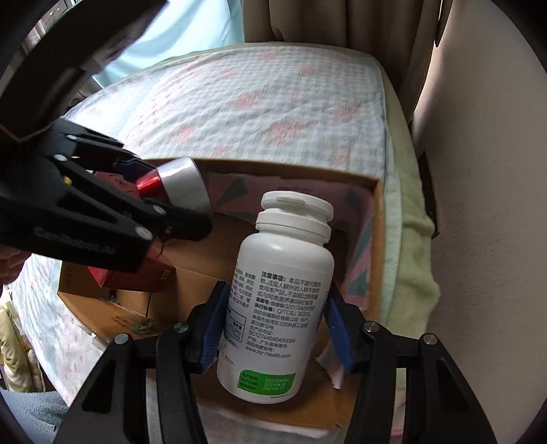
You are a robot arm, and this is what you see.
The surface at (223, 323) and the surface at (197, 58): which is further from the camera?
surface at (197, 58)

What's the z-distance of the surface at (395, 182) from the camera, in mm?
217

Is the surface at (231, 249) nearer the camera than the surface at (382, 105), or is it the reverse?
surface at (231, 249)

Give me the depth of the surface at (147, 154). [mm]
282

